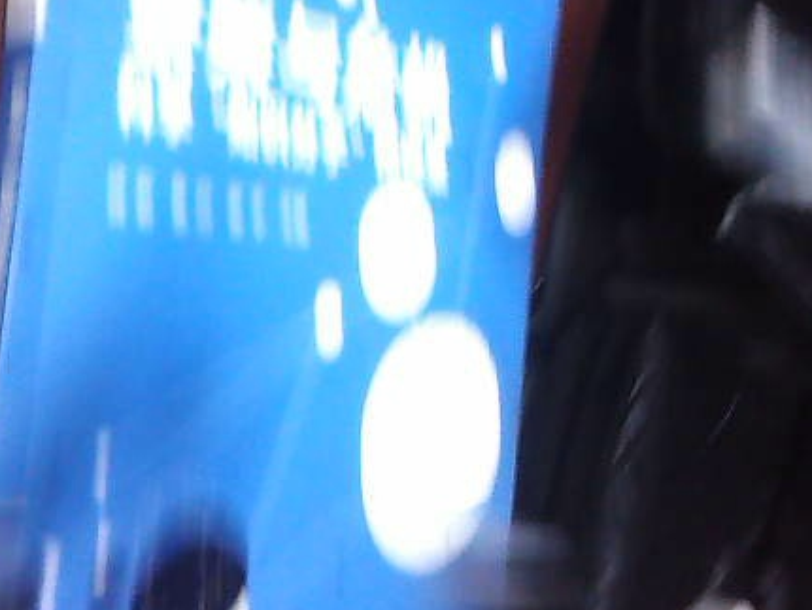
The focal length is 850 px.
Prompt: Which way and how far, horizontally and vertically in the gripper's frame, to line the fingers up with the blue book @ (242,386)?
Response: 0.2 inches to the left and 2.2 inches down

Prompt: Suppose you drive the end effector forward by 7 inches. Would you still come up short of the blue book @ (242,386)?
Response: no

